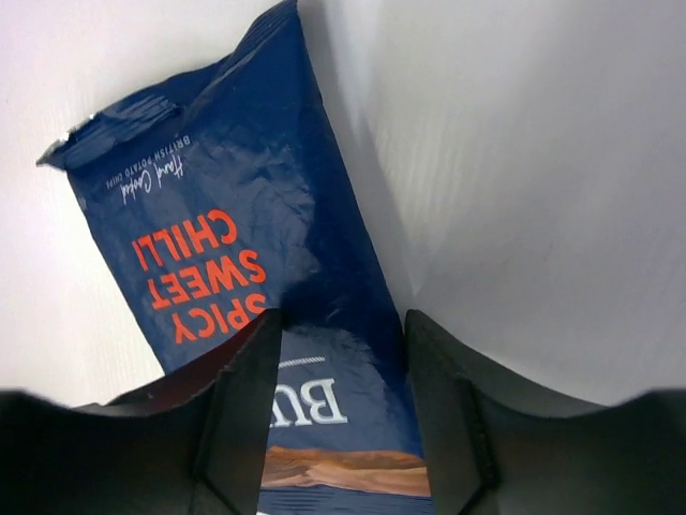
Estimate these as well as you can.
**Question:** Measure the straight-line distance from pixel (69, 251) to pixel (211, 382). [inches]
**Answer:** 8

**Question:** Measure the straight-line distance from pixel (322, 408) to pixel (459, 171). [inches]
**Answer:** 4

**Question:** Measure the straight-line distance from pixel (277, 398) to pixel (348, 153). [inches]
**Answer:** 4

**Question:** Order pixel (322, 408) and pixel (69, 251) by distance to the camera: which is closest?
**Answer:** pixel (322, 408)

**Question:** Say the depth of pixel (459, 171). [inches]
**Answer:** 5

